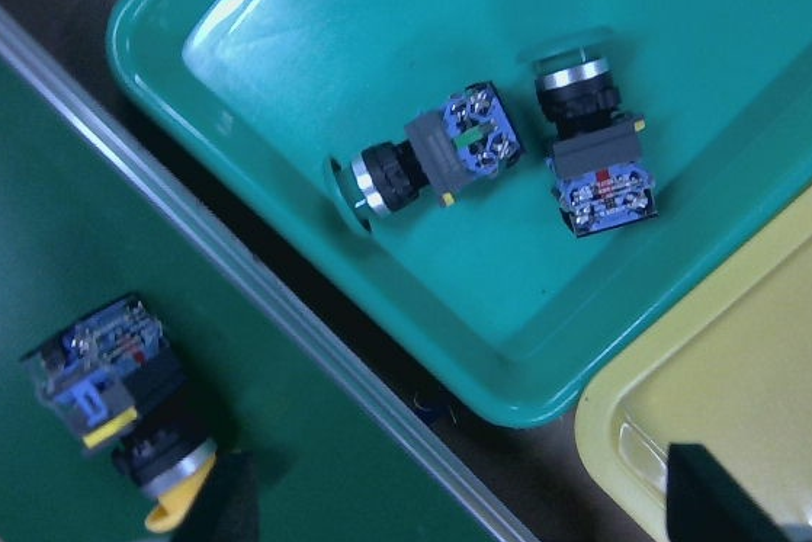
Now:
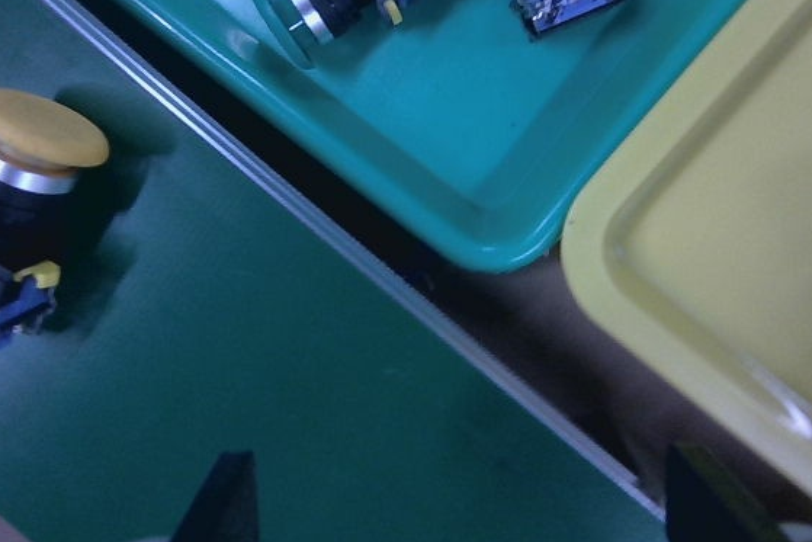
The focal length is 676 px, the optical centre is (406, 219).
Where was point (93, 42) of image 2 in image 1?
[191, 235]
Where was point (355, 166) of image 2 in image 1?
[401, 327]
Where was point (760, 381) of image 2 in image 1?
hidden
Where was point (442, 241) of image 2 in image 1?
[471, 400]
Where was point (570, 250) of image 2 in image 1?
[581, 423]
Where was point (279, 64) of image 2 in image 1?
[339, 220]
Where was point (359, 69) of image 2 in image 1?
[410, 228]
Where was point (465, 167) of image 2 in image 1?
[495, 324]
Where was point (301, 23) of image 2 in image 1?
[363, 202]
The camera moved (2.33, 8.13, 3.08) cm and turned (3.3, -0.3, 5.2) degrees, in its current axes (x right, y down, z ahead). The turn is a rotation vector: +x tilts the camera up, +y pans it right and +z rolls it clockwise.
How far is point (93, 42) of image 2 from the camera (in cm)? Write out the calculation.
Match in image 1: (191, 235)
Lens distortion: small
Without the rotation = (191, 235) rotated by (-3.3, 0.3, -5.2) degrees = (198, 293)
Shift in y = 293 − 42 = 251 px
Pixels from centre = 293 − 219 = 74 px
Depth = (focal length × move down − pixels from centre × move ahead) ÷ shift = (676 × 8.13 − 74 × 3.08) ÷ 251 = (5495.88 − 227.92) ÷ 251 = 5267.96 ÷ 251 = 21.0 cm
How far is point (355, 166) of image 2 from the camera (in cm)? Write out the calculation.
Match in image 1: (401, 327)
Lens distortion: small
Without the rotation = (401, 327) rotated by (-3.3, 0.3, -5.2) degrees = (416, 367)
Shift in y = 367 − 166 = 201 px
Pixels from centre = 367 − 219 = 148 px
Depth = (focal length × move down − pixels from centre × move ahead) ÷ shift = (676 × 8.13 − 148 × 3.08) ÷ 201 = (5495.88 − 455.84) ÷ 201 = 5040.04 ÷ 201 = 25.1 cm
